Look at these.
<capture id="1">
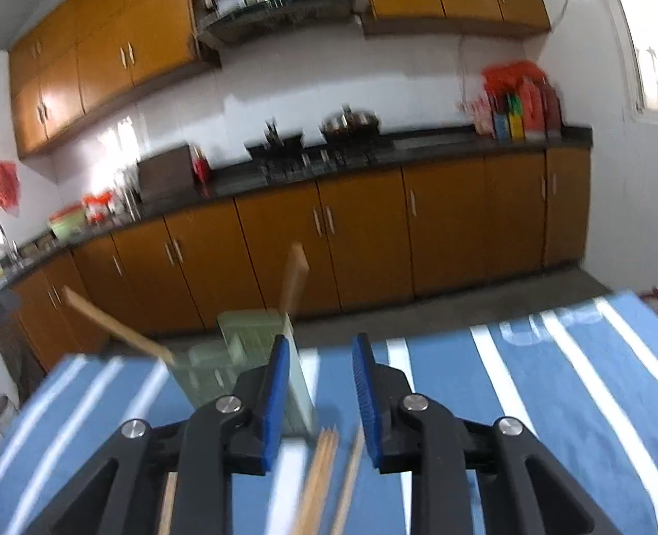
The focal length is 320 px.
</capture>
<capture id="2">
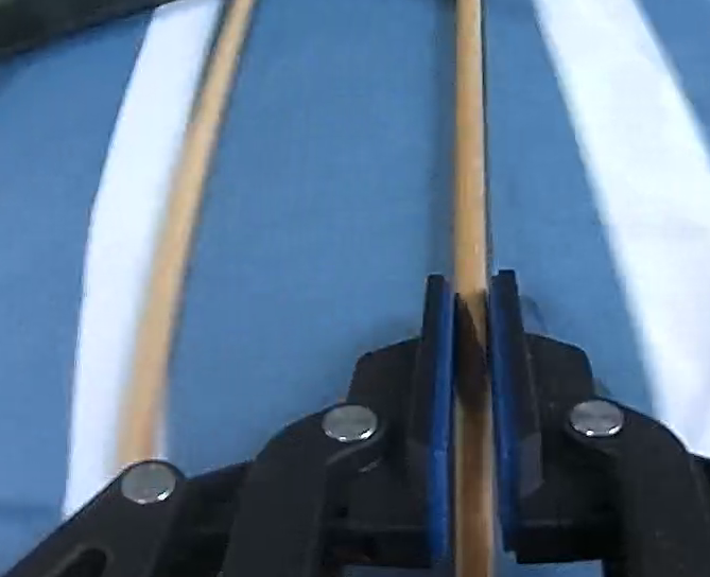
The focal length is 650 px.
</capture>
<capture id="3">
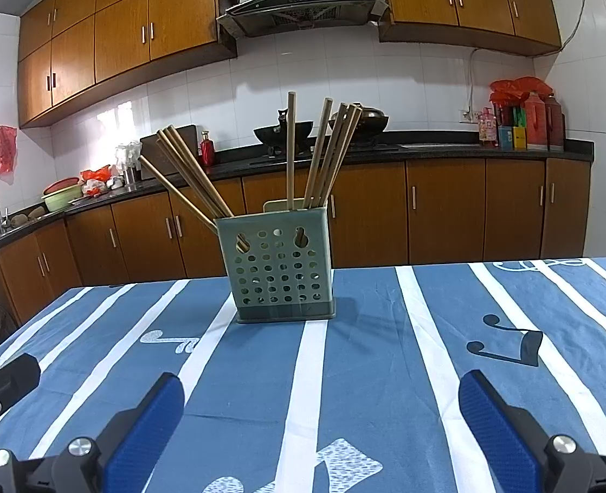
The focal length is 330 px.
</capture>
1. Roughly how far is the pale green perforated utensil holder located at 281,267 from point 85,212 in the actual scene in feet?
5.6 feet
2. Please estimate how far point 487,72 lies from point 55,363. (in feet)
8.1 feet
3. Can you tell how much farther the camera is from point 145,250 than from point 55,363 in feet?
4.2 feet
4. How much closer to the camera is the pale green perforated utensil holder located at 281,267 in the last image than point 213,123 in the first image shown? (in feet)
4.3 feet
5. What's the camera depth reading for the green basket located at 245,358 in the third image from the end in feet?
0.9 feet
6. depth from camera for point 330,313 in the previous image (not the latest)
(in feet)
0.5 feet
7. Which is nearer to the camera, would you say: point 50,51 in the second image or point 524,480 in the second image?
Point 524,480 in the second image
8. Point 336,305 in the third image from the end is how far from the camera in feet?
5.2 feet
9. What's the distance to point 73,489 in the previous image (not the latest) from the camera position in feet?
0.5 feet
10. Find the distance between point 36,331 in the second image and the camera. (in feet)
0.5 feet
